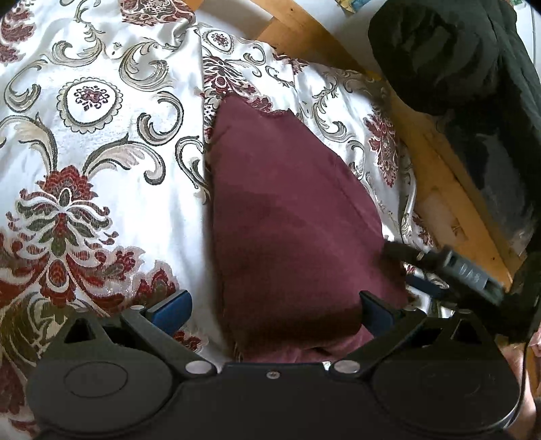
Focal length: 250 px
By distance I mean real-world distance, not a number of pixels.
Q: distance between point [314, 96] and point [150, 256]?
0.394 metres

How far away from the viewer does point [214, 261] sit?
0.179 metres

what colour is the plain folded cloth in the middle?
dark red / maroon

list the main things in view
patterned fabric, folded cloth, dark draped fabric, wooden frame, black gripper

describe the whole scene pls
A black gripper is at the bottom of the view, right by a bunched or folded piece of plain cloth. The cloth lies on a shiny surface with a floral and scroll pattern. Light wood runs along the far edge, with dark fabric draped over it at the upper right.

